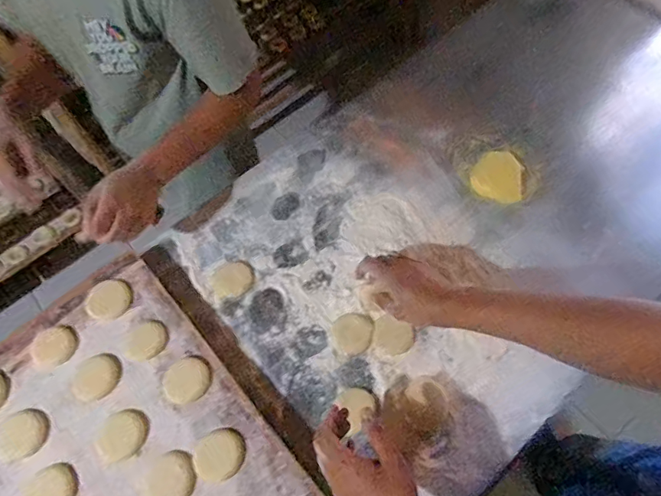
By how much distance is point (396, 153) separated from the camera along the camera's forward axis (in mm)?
866

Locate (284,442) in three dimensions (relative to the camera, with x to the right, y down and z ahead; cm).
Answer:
(-6.3, 26.8, 63.3)

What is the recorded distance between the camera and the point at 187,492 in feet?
1.97

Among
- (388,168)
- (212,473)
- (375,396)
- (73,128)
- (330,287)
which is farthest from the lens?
(73,128)

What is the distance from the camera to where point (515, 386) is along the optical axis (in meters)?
0.65

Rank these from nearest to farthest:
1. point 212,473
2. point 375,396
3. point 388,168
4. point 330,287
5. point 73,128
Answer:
point 212,473 → point 375,396 → point 330,287 → point 388,168 → point 73,128

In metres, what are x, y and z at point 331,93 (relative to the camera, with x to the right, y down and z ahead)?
(0.003, -0.320, 0.941)

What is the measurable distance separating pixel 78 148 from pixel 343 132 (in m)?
1.05

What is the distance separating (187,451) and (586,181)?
774mm

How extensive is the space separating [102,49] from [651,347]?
0.82 metres

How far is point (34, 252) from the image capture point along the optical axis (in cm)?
168.0

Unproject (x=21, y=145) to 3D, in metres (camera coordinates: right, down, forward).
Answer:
(-0.960, -0.321, 1.454)

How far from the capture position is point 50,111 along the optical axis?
4.644 feet

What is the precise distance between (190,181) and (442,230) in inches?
19.26

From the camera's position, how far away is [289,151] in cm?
89.8

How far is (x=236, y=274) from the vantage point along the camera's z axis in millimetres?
785

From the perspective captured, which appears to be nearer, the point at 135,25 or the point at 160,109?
the point at 135,25

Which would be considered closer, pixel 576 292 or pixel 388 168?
pixel 576 292

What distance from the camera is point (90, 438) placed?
65.0 cm

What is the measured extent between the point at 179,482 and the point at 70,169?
4.284 feet

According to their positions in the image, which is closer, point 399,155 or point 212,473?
point 212,473

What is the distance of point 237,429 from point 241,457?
36 millimetres

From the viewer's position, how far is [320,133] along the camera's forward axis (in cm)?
90.4
